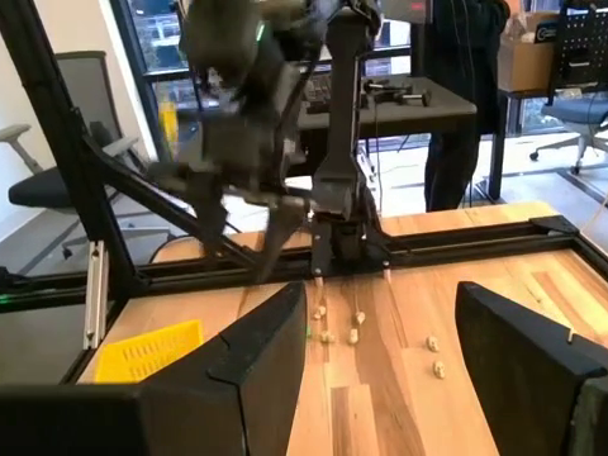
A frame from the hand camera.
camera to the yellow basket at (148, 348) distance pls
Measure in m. The camera is 0.508 metres from the yellow basket at (148, 348).
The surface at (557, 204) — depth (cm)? I'd say 251.0 centimetres.
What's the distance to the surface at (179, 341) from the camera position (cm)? Depth: 51.2 centimetres.
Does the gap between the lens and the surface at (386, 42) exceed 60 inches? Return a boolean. True
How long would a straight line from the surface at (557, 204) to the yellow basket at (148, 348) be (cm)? About 273.7 centimetres, straight-line.
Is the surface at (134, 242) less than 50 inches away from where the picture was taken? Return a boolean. False
